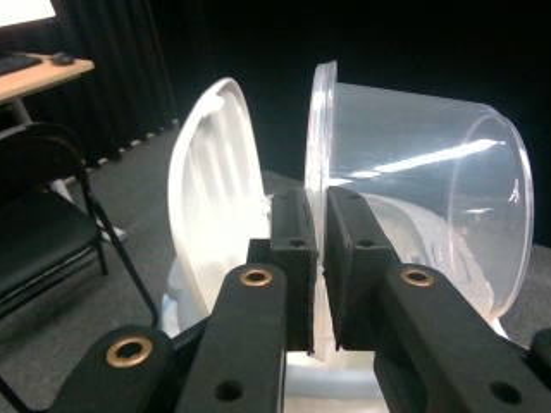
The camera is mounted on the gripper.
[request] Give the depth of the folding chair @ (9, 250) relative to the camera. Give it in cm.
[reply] Approximately 99.9 cm
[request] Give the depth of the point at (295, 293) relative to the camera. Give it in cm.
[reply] Approximately 8.1 cm
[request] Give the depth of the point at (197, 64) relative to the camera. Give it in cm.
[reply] Approximately 131.5 cm
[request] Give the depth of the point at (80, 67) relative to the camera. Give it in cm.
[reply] Approximately 127.8 cm
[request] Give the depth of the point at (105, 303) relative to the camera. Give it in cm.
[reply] Approximately 141.1 cm
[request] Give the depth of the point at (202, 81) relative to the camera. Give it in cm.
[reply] Approximately 135.1 cm
